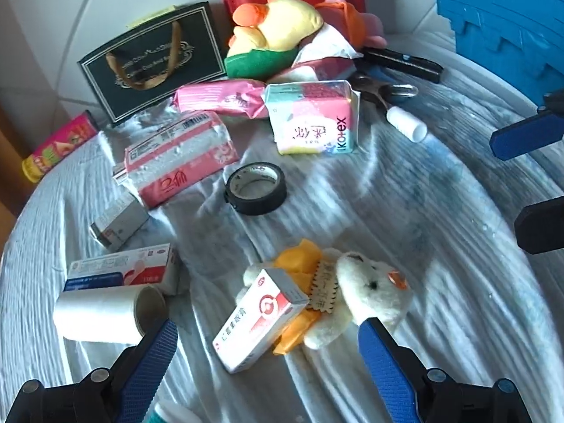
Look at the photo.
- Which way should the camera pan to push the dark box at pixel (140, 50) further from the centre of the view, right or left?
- Right
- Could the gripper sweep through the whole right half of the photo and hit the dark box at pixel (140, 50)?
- No
